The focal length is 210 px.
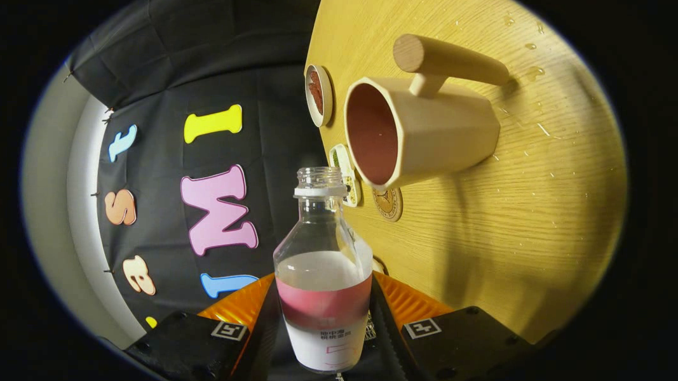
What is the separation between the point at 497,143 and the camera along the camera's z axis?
4.71 inches

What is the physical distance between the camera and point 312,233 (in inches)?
4.42

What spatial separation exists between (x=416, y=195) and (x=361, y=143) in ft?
0.423

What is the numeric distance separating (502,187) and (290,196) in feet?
2.269

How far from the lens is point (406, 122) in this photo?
0.090 metres

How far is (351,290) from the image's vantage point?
10.1 centimetres

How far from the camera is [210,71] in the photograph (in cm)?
75.7

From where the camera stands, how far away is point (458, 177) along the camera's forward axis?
0.173m

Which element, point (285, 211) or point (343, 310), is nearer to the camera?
point (343, 310)

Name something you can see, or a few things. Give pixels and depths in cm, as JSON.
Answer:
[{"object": "uncapped bottle", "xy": [323, 284], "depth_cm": 9.8}, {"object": "cup", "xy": [417, 127], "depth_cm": 9.1}, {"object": "coaster", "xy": [387, 202], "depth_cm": 32.8}]

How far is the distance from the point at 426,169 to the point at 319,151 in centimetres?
72.0

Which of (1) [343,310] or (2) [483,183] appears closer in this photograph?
(1) [343,310]

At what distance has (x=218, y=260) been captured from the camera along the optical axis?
25.71 inches

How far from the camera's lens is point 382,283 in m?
0.123

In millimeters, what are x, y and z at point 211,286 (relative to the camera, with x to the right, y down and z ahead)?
(-494, 438, 624)

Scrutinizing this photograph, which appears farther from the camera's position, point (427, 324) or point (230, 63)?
point (230, 63)

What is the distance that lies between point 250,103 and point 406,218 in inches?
34.47

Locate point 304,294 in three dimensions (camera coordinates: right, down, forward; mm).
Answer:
(-18, 65, 98)
